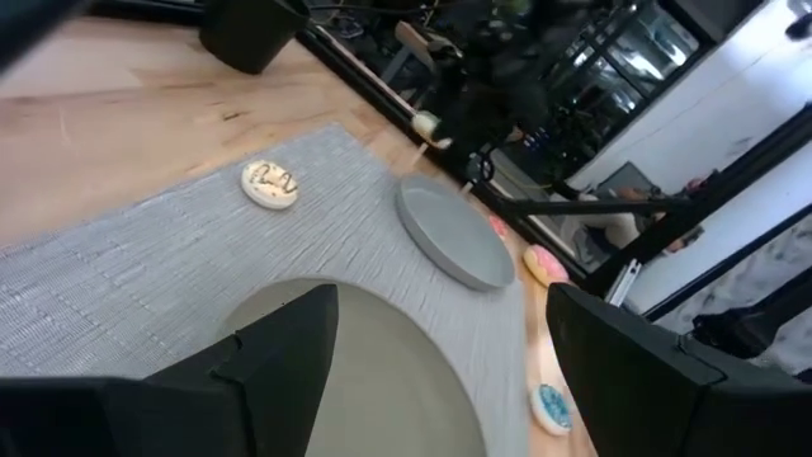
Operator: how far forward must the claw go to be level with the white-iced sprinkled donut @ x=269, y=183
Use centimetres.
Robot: About 24.9 cm along the axis.
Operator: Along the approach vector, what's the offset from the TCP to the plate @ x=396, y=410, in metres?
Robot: Close to 0.129 m.
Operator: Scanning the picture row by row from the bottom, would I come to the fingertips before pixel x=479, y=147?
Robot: Yes.
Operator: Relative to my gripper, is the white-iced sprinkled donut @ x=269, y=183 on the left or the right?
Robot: My answer: left.
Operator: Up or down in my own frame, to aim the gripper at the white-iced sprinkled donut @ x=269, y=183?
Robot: The gripper should go down.
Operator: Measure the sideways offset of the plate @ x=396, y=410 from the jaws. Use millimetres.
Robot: 19 mm to the left, roughly.
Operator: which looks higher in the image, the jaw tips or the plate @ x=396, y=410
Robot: In the image, the jaw tips appear higher than the plate @ x=396, y=410.
